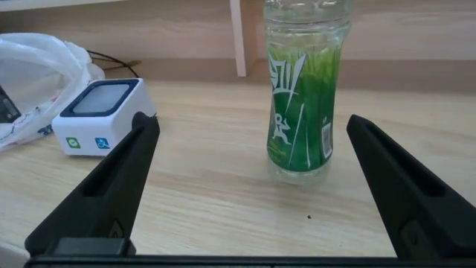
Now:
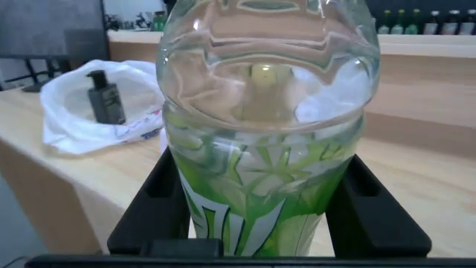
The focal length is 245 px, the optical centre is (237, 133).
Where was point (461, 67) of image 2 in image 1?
out of view
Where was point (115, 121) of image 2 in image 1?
[3, 118]
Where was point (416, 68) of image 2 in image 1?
[360, 2]
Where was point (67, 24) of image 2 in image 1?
out of view
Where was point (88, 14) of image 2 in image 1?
out of view
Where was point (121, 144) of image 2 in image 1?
[8, 147]
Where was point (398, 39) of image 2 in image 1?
out of view
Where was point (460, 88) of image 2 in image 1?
[407, 21]
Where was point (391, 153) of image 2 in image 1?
[344, 105]
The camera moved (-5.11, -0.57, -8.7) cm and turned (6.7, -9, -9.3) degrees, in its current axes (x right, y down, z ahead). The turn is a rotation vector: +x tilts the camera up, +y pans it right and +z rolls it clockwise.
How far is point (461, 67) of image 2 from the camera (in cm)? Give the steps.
Same point in image 1: out of view, so can't triangulate
Depth ≈ 46.0 cm
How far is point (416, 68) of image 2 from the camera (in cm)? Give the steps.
Same point in image 1: (360, 2)
Lens distortion: small
With the camera's turn undone = (360, 2) rotated by (-6.7, 9, 9.3) degrees = (424, 51)
Shift in y = 51 - 68 = -17 px
Pixels from centre = 51 - 133 = -82 px
Depth = (focal length * move down - pixels from centre * move ahead) / shift = (245 * (-0.57) - (-82) * (-8.7)) / (-17) = (-139.65 - 713.4) / (-17) = -853.05 / (-17) = 50.2 cm
